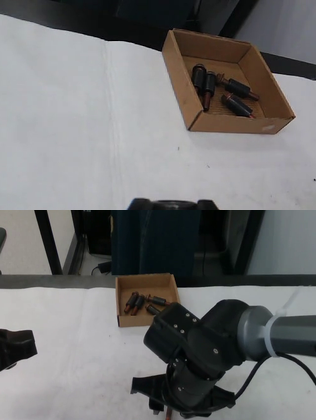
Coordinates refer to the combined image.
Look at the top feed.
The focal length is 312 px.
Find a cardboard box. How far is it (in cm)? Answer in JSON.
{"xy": [232, 123], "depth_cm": 40.2}
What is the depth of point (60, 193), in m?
0.29
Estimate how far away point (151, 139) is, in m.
0.37
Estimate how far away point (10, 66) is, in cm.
35.1
